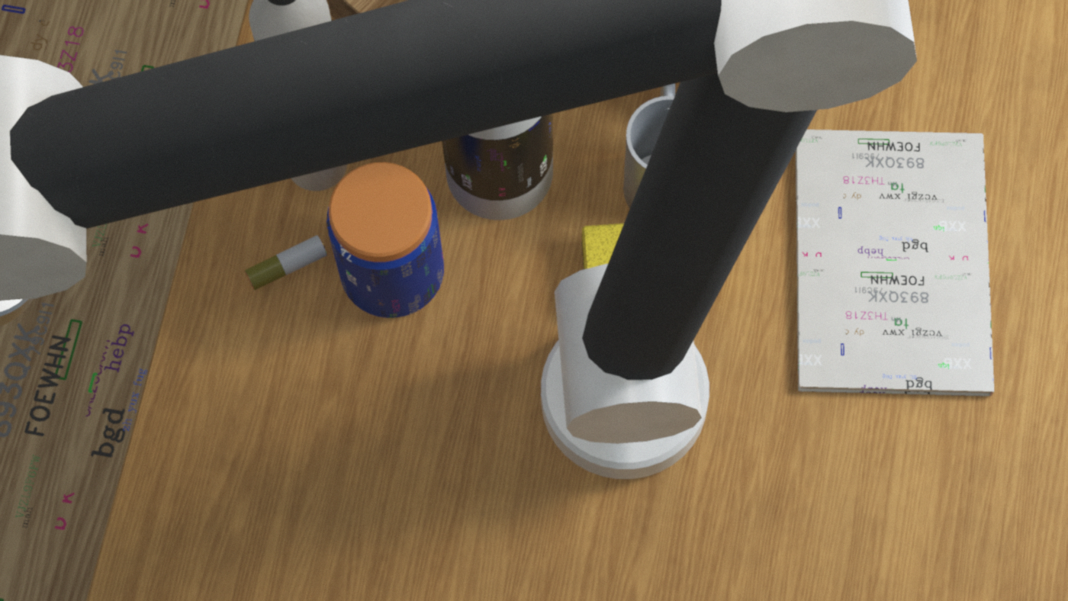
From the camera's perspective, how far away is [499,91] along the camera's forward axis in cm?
115.7

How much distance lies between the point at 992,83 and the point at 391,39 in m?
0.833

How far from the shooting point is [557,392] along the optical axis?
5.695 ft

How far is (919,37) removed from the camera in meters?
1.879

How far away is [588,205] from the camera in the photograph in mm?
1829

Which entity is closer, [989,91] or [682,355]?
[682,355]

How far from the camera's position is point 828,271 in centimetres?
179.2

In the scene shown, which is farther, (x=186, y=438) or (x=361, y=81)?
(x=186, y=438)

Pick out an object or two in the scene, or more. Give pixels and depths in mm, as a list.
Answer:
- battery (286, 262): 1796 mm

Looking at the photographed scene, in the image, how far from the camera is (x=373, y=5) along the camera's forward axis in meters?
1.836

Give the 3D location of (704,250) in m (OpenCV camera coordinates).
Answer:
(0.105, -0.031, 1.383)

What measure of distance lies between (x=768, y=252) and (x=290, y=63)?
0.710 metres

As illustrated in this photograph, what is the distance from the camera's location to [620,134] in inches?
72.88

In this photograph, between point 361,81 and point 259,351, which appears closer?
point 361,81

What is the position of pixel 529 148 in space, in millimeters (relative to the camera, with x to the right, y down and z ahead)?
(-3, -116, 1717)

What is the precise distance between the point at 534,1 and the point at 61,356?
4.697 feet

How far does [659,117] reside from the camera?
1776 millimetres

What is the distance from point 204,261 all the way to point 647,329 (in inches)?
18.11
